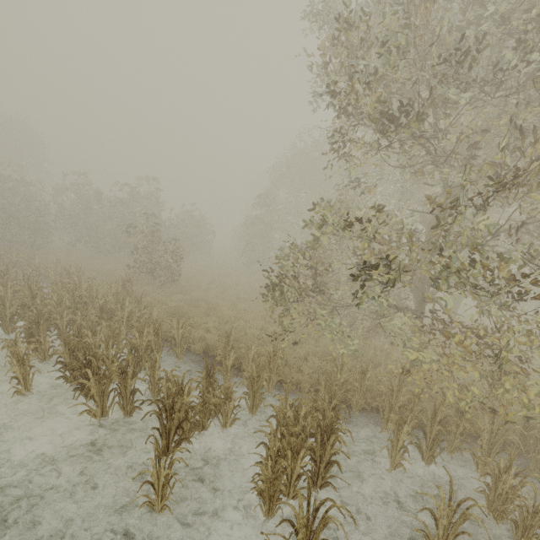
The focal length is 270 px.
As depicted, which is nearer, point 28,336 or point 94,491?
point 94,491

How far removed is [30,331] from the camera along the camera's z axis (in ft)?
28.3

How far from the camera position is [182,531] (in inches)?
182

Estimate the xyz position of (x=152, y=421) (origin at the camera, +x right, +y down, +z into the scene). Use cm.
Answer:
(-303, 389, 694)

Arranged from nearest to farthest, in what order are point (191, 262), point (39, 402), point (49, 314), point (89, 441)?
point (89, 441), point (39, 402), point (49, 314), point (191, 262)

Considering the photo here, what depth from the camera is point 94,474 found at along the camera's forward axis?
5461 mm

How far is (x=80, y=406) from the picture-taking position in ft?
23.6

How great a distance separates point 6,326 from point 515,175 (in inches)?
557

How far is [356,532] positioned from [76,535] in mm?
4783

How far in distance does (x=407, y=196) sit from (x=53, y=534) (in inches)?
557

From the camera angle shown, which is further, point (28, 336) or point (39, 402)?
point (28, 336)

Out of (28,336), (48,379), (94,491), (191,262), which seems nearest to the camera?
(94,491)

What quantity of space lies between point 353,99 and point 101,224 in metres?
24.5

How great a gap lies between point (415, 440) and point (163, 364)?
311 inches

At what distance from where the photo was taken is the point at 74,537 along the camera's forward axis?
441 centimetres

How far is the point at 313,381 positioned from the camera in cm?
897

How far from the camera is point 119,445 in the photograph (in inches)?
244

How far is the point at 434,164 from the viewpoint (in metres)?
6.45

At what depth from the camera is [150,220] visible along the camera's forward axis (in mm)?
24906

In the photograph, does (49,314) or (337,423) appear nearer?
(337,423)

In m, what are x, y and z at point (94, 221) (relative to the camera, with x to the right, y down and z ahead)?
(-16.27, -4.51, 25.09)

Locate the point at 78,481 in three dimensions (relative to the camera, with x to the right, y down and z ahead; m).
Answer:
(-3.75, 4.15, 5.30)

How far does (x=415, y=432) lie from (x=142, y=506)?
6.80 m
